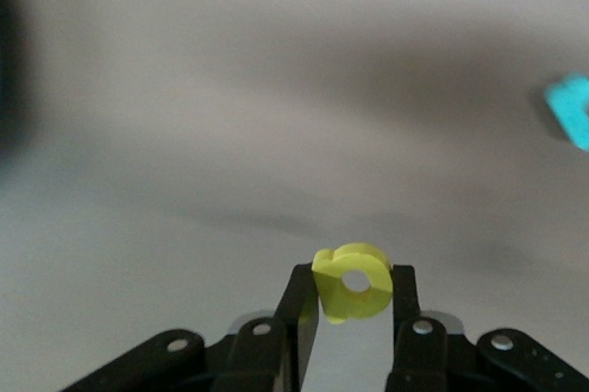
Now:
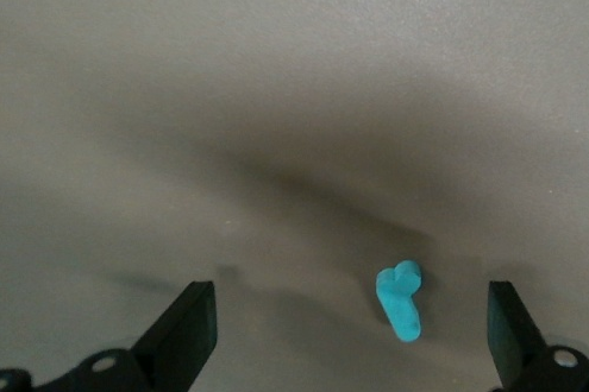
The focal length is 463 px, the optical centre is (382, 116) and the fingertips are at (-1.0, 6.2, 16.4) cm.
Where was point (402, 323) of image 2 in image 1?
[581, 133]
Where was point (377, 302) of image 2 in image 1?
[551, 115]
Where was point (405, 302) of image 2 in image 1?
[579, 113]
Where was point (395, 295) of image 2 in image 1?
[568, 106]
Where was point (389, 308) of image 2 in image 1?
[566, 118]
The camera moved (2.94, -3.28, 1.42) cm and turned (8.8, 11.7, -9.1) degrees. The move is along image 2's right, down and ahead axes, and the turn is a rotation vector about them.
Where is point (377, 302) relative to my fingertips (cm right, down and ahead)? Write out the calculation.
Same point in image 1: (551, 115)
Lens distortion: small
Corrected for the turn = (551, 115) rotated by (-8.8, -11.7, 9.1) degrees = (444, 203)
Shift in y = 203 − 302 = -99 px
Pixels from centre = 203 − 116 = 87 px
Depth = (focal length × move down − pixels from centre × move ahead) ÷ shift = (463 × (-3.28) − 87 × 1.42) ÷ (-99) = (-1518.64 − 123.54) ÷ (-99) = -1642.18 ÷ (-99) = 16.6 cm
Right of the camera = (x − centre x) × depth ÷ focal length = (377 − 382) × 16.6 ÷ 463 = -0.2 cm
Down from the camera = (y − centre y) × depth ÷ focal length = (302 − 116) × 16.6 ÷ 463 = 6.7 cm
From the fingertips = (right, down, depth) − fingertips = (-0.2, 6.7, 16.6) − (-1.0, 6.2, 16.4) = (0.8, 0.5, 0.2) cm
Between the fingers? yes
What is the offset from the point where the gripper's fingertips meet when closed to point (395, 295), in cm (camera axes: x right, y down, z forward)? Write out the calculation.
Same point in image 1: (568, 106)
Lens distortion: small
Corrected for the turn = (568, 106) rotated by (-8.8, -11.7, 9.1) degrees = (461, 197)
Shift in y = 197 − 295 = -98 px
Pixels from centre = 197 − 116 = 81 px
Depth = (focal length × move down − pixels from centre × move ahead) ÷ shift = (463 × (-3.28) − 81 × 1.42) ÷ (-98) = (-1518.64 − 115.02) ÷ (-98) = -1633.66 ÷ (-98) = 16.7 cm
Right of the camera = (x − centre x) × depth ÷ focal length = (395 − 382) × 16.7 ÷ 463 = 0.5 cm
Down from the camera = (y − centre y) × depth ÷ focal length = (295 − 116) × 16.7 ÷ 463 = 6.5 cm
From the fingertips = (right, down, depth) − fingertips = (0.5, 6.5, 16.7) − (-1.0, 6.2, 16.4) = (1.5, 0.3, 0.3) cm
Between the fingers? yes
